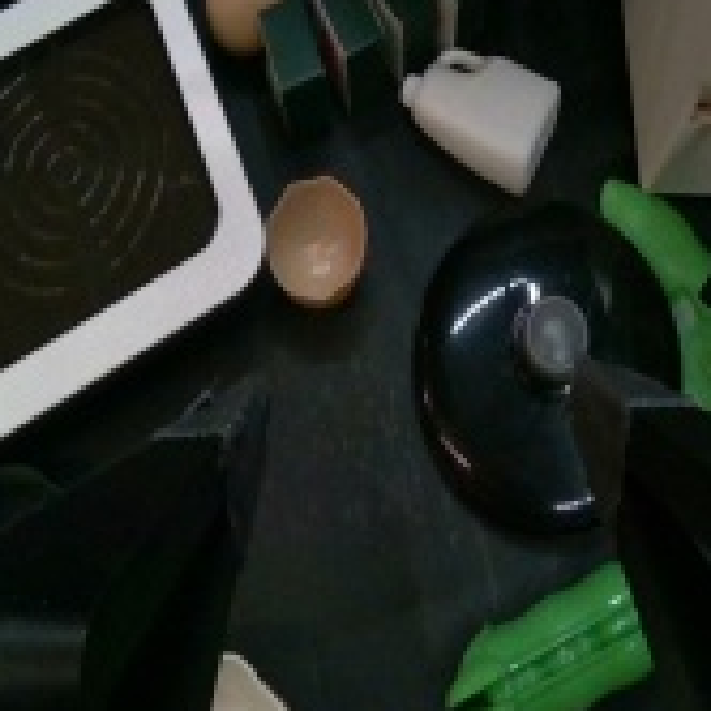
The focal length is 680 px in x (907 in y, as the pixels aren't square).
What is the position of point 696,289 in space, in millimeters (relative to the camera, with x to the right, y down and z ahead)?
(156, -23, 301)

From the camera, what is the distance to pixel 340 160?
1.115 ft

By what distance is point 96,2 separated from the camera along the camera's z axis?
0.34m

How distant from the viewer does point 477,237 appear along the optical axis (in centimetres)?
31.2

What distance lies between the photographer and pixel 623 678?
25.1 centimetres

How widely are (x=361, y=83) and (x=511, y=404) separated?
14.0 centimetres

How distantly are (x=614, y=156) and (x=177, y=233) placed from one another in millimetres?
211

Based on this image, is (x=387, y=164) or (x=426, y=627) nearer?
(x=426, y=627)

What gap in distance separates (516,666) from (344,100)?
0.705ft

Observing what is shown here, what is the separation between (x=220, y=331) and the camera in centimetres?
32.0

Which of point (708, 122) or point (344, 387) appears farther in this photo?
point (344, 387)

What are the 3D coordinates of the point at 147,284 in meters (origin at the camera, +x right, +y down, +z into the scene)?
(-0.090, -0.023, 0.295)

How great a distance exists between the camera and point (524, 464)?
0.922 feet

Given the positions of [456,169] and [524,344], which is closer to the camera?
[524,344]

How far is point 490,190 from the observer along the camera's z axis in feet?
1.07

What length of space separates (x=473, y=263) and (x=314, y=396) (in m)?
0.09

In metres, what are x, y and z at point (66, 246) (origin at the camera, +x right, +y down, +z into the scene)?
(-0.129, -0.037, 0.304)

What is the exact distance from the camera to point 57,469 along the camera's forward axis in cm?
30.8

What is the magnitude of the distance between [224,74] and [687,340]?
9.93 inches

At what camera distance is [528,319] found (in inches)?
11.11

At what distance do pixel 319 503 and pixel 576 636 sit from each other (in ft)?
0.37
